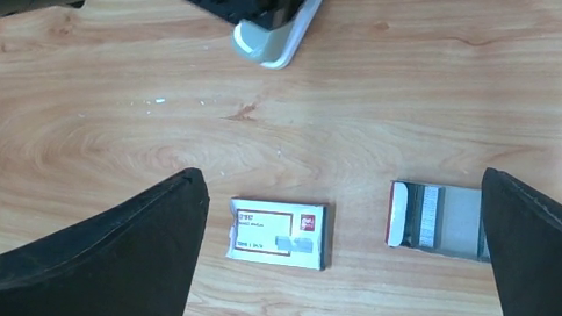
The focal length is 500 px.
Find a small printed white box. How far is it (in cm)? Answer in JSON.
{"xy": [278, 229], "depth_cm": 31.5}
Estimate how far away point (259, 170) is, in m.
0.337
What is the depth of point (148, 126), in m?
0.375
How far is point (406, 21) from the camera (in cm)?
31.2
